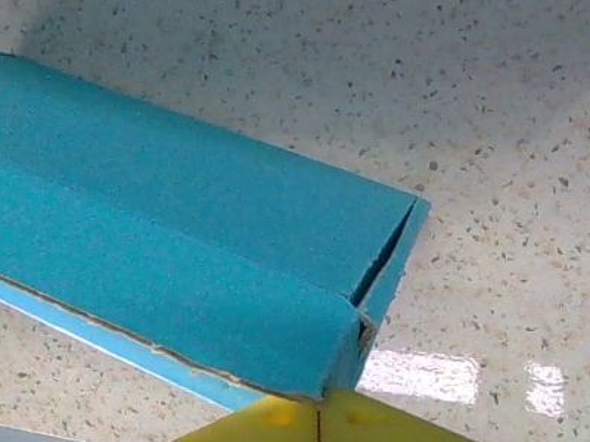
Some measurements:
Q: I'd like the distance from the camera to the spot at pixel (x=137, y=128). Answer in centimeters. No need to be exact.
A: Looks like 20 centimeters.
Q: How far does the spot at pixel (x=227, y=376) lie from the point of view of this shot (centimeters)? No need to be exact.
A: Close to 9 centimeters.
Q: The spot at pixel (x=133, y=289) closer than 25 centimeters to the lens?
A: yes
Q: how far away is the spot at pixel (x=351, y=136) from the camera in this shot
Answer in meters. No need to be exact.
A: 0.24 meters.
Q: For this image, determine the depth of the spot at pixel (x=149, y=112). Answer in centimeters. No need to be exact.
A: That's 23 centimeters.
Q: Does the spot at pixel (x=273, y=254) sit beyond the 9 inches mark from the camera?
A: no
